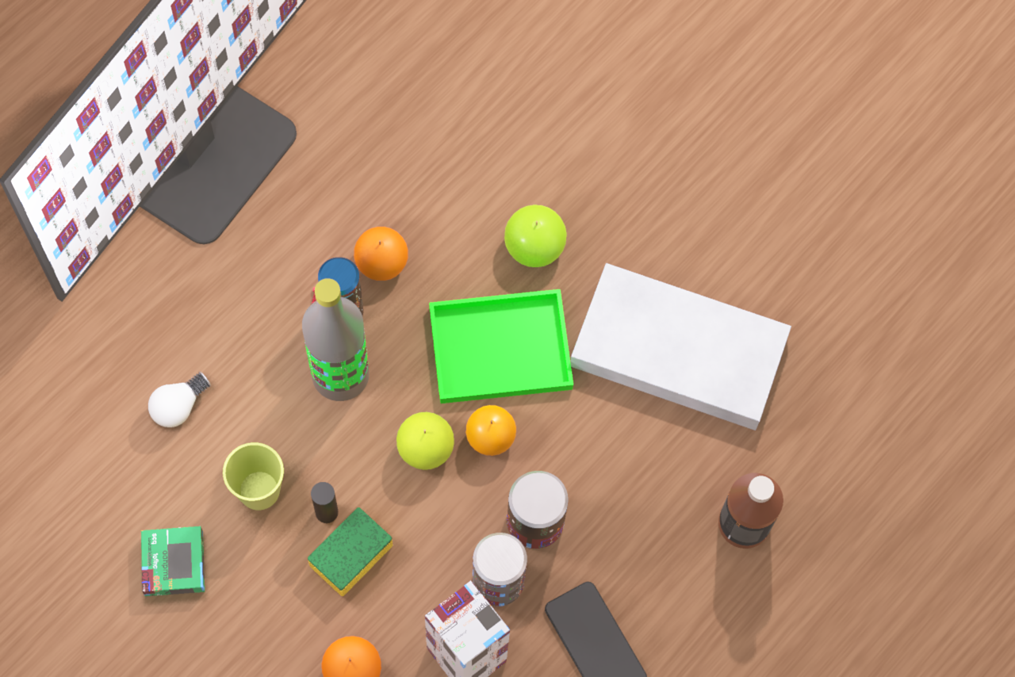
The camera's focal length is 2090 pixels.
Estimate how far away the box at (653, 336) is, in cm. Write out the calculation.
Actual size: about 25.7 cm
Opposite edges: (587, 314), (773, 378)
Size in the image = sqrt((773 - 587)^2 + (378 - 314)^2) = 197 px
Depth = focal length * actual size / size in the image = 2090 * 25.7 / 197 = 272.7 cm
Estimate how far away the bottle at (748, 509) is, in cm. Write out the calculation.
Actual size: about 6.5 cm
Opposite edges: (726, 499), (774, 522)
Size in the image = sqrt((774 - 726)^2 + (522 - 499)^2) = 53 px
Depth = focal length * actual size / size in the image = 2090 * 6.5 / 53 = 256.3 cm
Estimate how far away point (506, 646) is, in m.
2.537
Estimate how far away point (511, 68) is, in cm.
292.6
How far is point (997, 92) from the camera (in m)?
2.930
